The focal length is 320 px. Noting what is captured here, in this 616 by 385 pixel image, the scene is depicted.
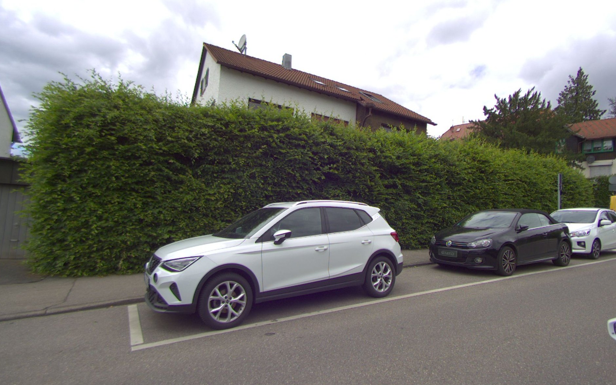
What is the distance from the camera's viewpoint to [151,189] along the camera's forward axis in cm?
728

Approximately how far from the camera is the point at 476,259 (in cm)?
682

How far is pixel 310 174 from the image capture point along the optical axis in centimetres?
887

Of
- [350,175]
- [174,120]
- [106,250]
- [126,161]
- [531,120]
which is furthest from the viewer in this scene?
[531,120]

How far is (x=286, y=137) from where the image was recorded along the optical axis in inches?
356

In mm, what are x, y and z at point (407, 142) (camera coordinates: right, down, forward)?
(3517, -1667, 11253)

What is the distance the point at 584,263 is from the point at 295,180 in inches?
304

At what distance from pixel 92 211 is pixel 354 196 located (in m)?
6.73

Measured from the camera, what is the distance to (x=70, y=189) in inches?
267

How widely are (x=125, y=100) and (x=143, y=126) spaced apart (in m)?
0.88

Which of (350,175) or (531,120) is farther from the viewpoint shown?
(531,120)

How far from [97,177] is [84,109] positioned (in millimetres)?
1478

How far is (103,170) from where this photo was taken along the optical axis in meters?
6.98

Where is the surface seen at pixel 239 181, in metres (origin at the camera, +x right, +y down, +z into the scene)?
(-1.71, -0.26, 8.02)

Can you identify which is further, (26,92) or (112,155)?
(26,92)

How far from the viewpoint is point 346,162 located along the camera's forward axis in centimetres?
975

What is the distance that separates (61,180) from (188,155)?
8.75 ft

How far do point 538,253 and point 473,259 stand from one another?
7.04 feet

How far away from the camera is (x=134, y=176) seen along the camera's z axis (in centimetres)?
719

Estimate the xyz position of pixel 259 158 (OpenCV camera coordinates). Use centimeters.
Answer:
(-126, -86, 850)

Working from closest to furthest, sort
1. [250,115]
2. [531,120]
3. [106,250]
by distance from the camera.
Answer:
[106,250] → [250,115] → [531,120]

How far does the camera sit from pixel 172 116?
25.3ft

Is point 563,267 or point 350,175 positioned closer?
point 563,267
